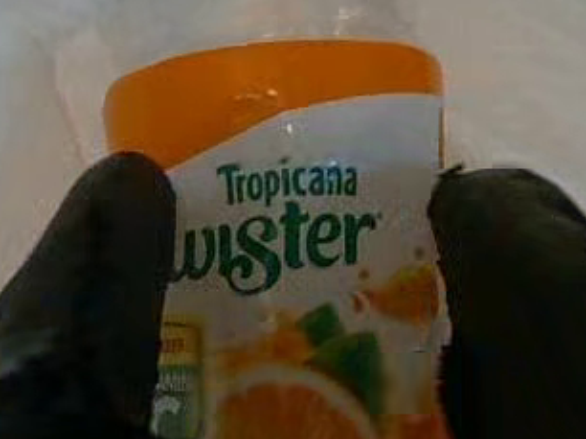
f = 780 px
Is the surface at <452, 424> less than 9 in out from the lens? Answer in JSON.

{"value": true}

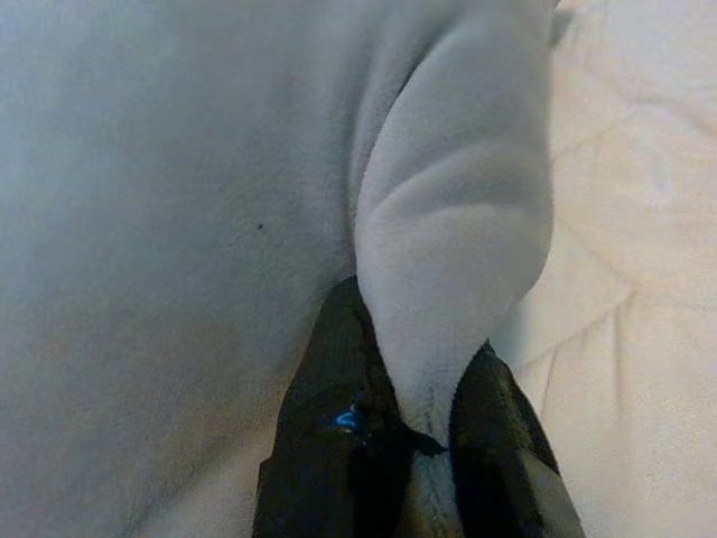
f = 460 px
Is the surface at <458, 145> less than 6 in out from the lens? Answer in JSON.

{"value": true}

